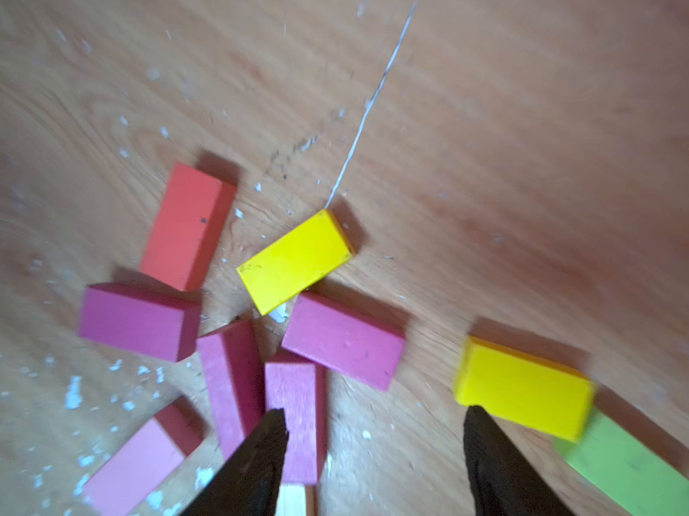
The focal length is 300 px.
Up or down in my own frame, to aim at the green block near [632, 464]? Down.
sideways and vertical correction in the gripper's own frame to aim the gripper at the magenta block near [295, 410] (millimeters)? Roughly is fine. Left: 45 mm, down: 53 mm.
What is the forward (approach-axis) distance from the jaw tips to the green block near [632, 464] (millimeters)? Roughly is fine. Approx. 26 mm.
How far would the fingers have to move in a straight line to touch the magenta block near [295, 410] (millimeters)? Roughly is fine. Approx. 84 mm.
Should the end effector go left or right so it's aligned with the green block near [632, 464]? Right.
